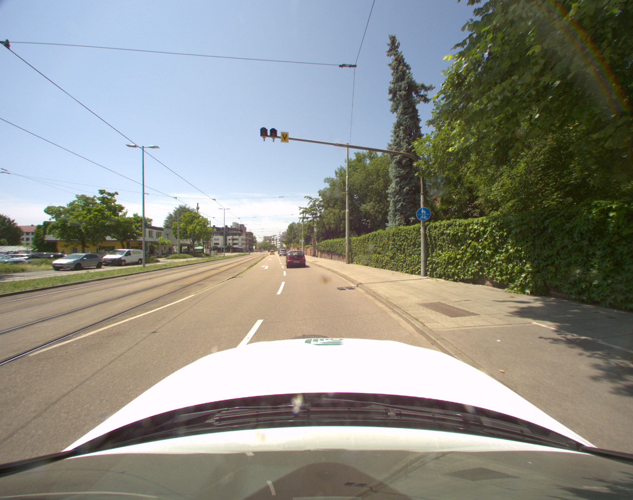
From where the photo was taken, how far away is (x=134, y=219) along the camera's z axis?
3530 cm

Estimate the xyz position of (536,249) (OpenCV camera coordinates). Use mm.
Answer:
(5579, 16, 6135)

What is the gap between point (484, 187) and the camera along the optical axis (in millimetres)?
17926

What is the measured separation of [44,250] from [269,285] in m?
59.7

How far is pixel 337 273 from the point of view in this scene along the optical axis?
44.5 feet

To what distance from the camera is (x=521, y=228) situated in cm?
665

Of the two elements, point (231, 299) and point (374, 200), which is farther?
point (374, 200)

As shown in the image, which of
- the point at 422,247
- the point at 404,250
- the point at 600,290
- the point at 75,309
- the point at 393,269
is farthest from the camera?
the point at 393,269

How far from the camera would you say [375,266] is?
52.3 ft

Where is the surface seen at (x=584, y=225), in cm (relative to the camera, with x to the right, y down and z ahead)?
(557, -49, 502)

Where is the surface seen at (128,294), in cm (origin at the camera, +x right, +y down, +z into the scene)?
(-703, 167, 867)

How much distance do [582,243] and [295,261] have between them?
15740mm

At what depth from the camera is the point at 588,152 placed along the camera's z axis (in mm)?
2947

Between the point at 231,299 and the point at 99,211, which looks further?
the point at 99,211

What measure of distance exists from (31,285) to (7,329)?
7867 millimetres

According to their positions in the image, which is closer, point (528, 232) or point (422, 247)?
point (528, 232)

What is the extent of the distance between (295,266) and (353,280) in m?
11.5

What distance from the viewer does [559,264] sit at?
18.7ft

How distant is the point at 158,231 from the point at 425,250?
6155cm

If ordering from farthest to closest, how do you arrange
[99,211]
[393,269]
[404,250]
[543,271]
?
[99,211], [393,269], [404,250], [543,271]

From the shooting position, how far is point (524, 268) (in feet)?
21.2

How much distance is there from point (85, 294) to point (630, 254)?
15.6m

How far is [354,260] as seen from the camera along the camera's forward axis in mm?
20577
